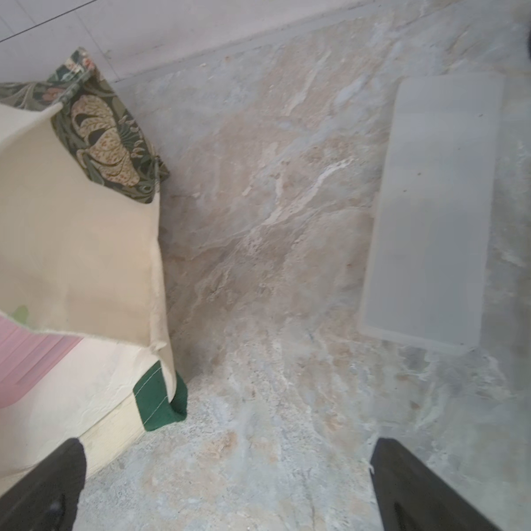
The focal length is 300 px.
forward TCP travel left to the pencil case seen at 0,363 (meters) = 0.150
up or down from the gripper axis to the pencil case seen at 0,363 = down
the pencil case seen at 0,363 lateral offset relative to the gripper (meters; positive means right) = -0.214
